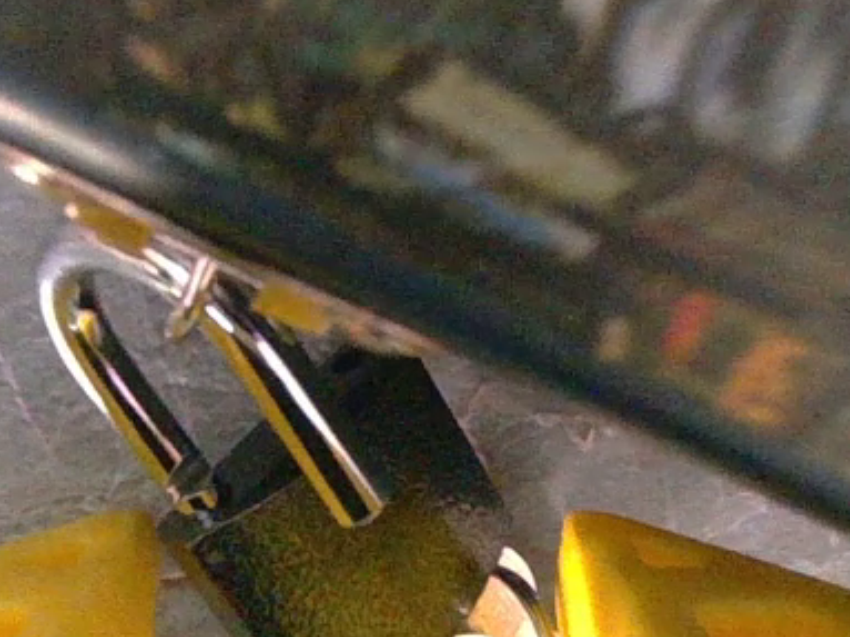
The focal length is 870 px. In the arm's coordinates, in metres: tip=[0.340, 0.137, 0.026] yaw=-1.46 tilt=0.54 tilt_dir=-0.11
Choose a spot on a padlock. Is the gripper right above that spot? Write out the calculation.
Padlock: at (342, 540)
Spot straight below the gripper: (363, 554)
Gap right in the picture ≈ -0.003 m
Gap up in the picture ≈ 0.003 m
Picture right, in the arm's axes = (cos(yaw), sin(yaw)) = (cos(-1.46), sin(-1.46)) = (0.111, -0.994)
Picture up, in the arm's axes = (-sin(yaw), cos(yaw)) = (0.994, 0.111)
Move = gap right × picture right + gap up × picture up = -0.003 × (0.111, -0.994) + 0.003 × (0.994, 0.111) = (0.003, 0.003) m
New position = tip + move = (0.340, 0.137) + (0.003, 0.003) = (0.343, 0.140) m
Length of the move = √(0.003² + 0.003²) = 0.004 m
Lined up (within 0.02 m)? 0.004 < 0.02, so yes
